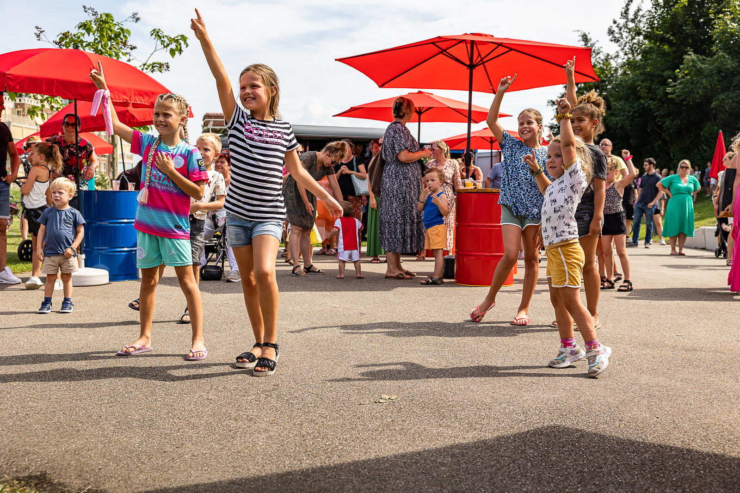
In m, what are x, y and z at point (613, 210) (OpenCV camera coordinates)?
(2.95, -0.44, 7.88)

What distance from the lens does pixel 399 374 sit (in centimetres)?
421

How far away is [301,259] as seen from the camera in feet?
38.7

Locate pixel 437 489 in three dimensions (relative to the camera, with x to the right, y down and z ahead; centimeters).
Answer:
(26, 95, 254)

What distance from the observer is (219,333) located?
5.42 metres

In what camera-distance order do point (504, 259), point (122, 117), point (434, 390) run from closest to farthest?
point (434, 390)
point (504, 259)
point (122, 117)

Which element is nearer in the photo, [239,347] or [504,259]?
[239,347]

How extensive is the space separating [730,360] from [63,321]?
5465mm

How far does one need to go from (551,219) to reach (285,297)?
3.72 m

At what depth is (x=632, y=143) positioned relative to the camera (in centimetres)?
4334

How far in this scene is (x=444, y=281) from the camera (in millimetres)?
8977

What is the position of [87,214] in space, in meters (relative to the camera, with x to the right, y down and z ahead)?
(-3.73, -0.42, 8.55)

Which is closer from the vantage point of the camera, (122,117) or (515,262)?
(515,262)

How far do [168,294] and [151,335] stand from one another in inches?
92.4

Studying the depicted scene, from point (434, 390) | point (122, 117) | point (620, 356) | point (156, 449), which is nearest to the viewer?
point (156, 449)

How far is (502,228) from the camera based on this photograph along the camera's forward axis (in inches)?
233

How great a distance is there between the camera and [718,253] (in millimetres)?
13695

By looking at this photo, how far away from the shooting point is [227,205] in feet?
14.1

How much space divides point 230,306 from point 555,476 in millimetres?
4636

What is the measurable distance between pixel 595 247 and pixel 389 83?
581 cm

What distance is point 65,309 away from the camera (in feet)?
20.3

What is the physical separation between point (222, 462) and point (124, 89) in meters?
5.98

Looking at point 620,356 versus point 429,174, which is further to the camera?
point 429,174
